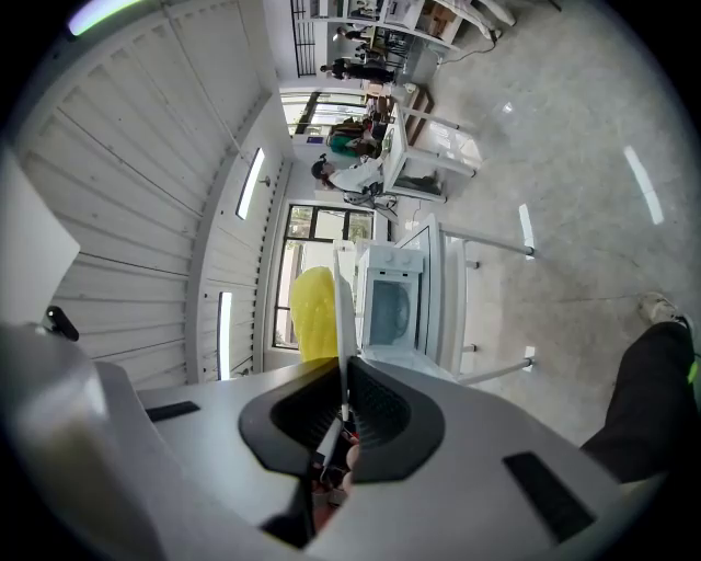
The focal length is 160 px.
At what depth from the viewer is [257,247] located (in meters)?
3.246

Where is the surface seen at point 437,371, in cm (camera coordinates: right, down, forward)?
(28.8, 30.3, 46.9)

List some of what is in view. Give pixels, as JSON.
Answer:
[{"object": "corn", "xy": [313, 313]}, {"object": "plate", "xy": [344, 318]}]

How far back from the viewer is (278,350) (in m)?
3.507

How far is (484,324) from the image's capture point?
1088 millimetres

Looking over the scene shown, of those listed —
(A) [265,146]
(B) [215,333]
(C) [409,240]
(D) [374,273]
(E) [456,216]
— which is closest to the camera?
(D) [374,273]

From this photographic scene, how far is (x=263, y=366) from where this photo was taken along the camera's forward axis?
337.3 cm

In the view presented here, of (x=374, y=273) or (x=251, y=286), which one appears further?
(x=251, y=286)

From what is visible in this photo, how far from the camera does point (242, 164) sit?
213.9 centimetres

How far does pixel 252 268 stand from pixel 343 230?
7.655ft

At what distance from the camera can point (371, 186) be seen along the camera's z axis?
5.621 ft

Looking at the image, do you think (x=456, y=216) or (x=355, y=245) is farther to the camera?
(x=355, y=245)

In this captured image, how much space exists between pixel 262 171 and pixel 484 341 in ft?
14.344

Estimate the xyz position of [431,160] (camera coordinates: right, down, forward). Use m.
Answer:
(0.701, -1.041, 1.172)

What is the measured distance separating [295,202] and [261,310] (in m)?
2.778

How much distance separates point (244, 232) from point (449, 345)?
3.331 metres

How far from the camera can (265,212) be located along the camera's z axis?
3.355 meters

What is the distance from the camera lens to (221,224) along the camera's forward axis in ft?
6.564
